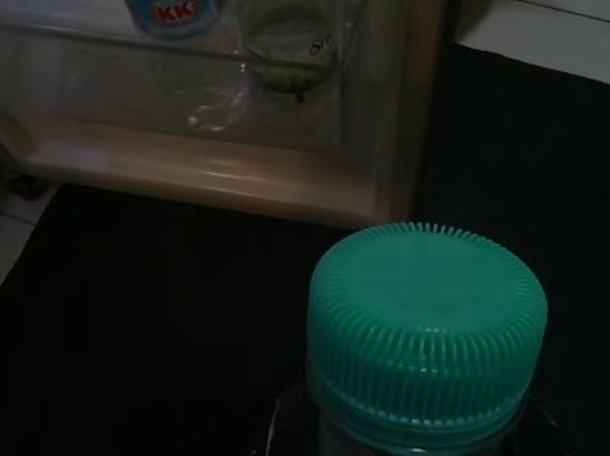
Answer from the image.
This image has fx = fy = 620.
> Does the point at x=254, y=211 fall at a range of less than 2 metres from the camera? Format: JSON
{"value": true}
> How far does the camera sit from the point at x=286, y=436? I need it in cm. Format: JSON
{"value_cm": 7.6}
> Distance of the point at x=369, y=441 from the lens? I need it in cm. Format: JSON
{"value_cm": 7.0}
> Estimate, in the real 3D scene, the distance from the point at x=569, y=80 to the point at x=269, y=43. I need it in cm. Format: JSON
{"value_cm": 66.6}
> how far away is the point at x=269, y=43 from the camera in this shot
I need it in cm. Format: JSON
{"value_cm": 36.4}
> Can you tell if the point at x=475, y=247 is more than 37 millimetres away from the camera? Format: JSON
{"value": true}
